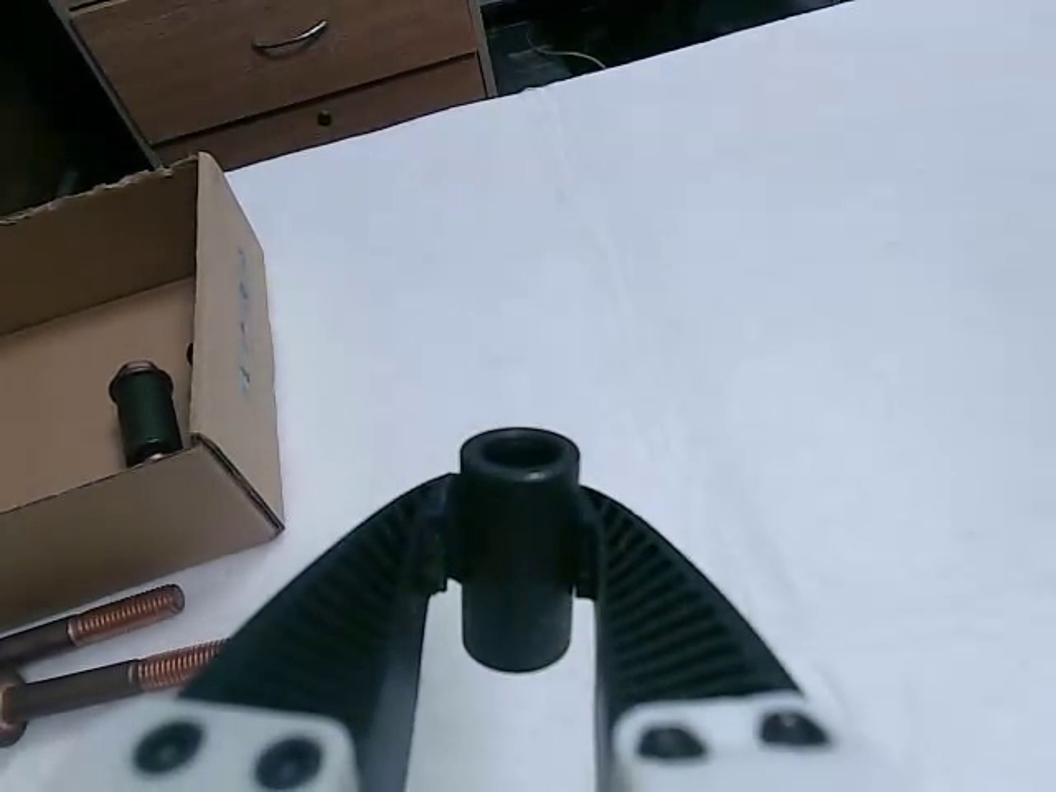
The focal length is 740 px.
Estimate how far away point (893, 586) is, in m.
0.18
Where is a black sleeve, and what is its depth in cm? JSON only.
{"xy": [517, 578], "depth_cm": 12.2}
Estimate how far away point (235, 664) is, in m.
0.09
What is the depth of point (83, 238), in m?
0.28
